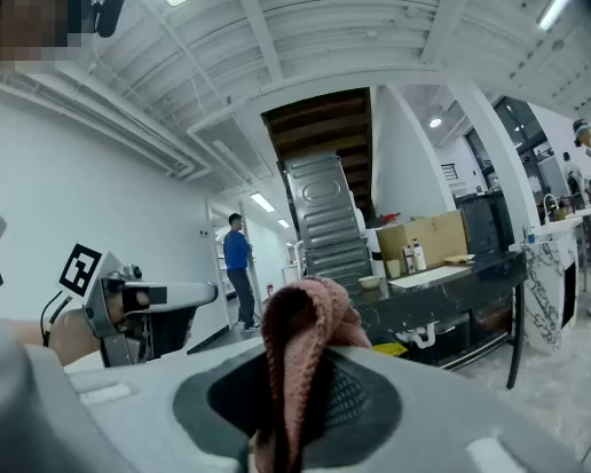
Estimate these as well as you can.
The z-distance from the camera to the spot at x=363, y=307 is 0.61 m.
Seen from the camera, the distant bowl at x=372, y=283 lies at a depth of 0.84 m.
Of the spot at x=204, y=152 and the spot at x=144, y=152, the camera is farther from the spot at x=204, y=152.
